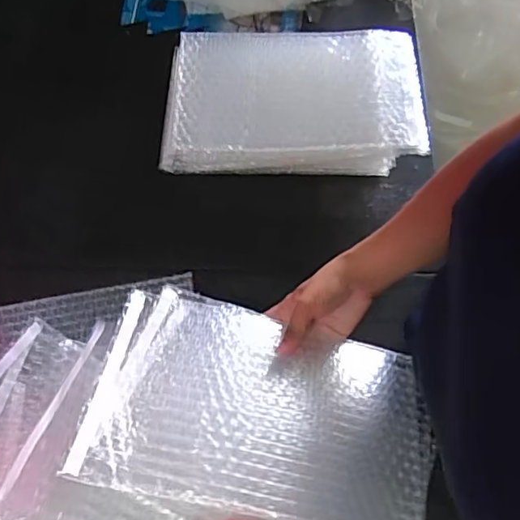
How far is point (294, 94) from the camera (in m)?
0.669
